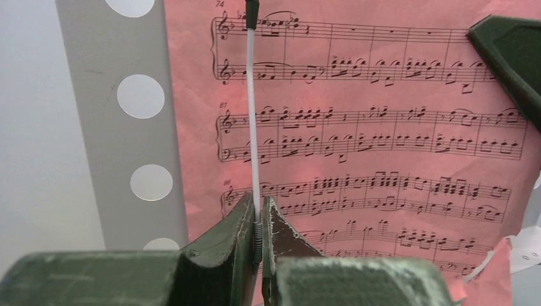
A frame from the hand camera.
[INFO] Euclidean distance to the sheet located at x=399, y=143 from fingertips: 3.7in.
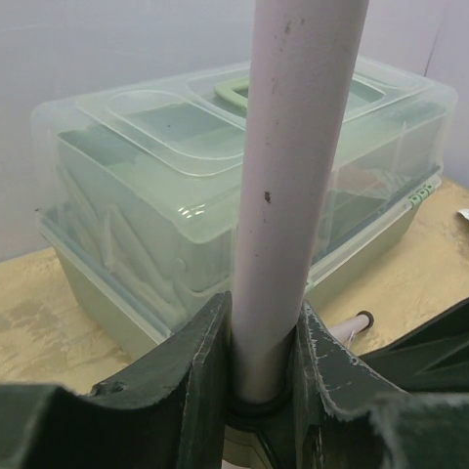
[INFO] Euclidean distance to the pole located at x=306, y=29 from fingertips: 3.9in.
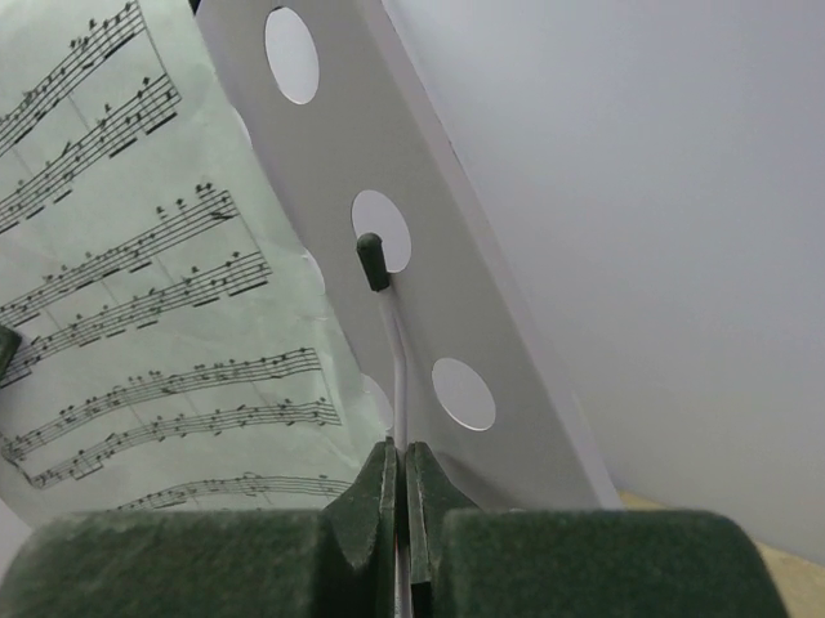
[INFO] Euclidean distance to the sheet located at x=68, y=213 from fingertips: 5.9in.
